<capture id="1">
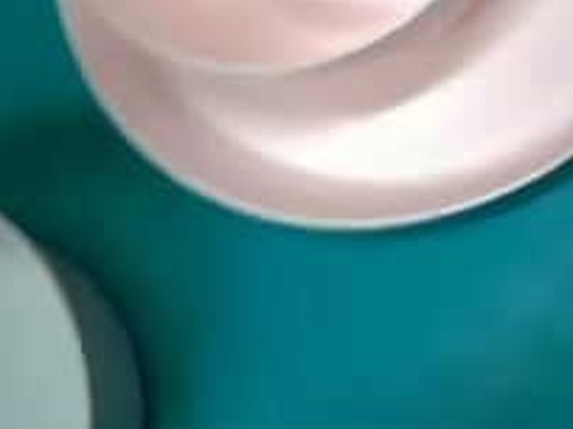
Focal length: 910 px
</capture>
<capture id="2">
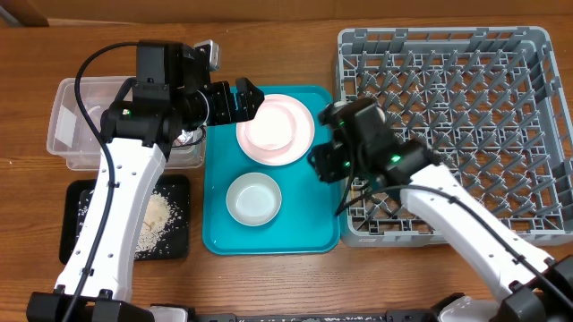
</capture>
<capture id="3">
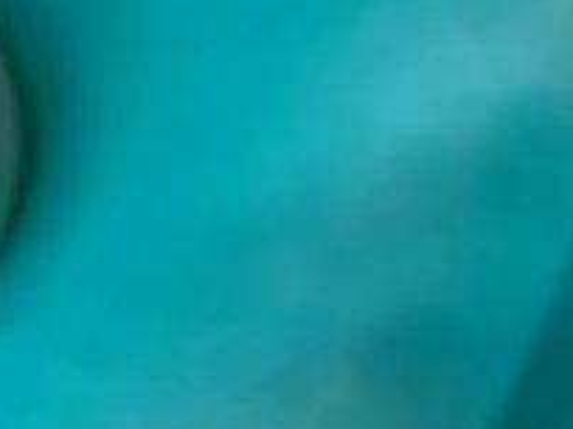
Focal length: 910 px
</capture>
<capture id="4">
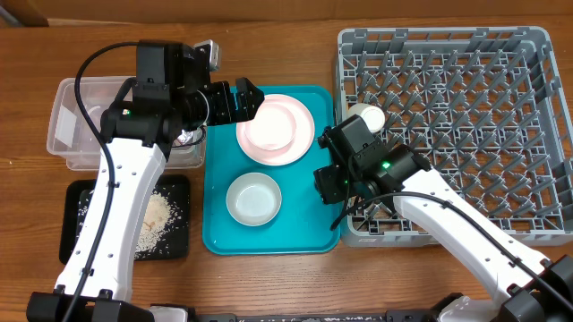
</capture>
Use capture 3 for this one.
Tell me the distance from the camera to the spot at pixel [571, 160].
Somewhere near 0.192 m.
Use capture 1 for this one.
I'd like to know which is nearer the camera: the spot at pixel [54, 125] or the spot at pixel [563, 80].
The spot at pixel [563, 80] is in front.
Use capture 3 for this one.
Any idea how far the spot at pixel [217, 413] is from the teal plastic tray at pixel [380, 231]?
0.060 m or so.
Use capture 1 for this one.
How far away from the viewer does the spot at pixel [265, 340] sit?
The spot at pixel [265, 340] sits about 0.252 m away.
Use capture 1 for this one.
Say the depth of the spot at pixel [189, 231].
The depth is 0.265 m.
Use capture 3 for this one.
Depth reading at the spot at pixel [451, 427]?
Looks like 0.204 m.
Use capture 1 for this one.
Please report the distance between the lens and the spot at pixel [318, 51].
That's 0.249 m.
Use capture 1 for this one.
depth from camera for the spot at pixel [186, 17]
The camera is 0.250 m from the spot at pixel [186, 17].
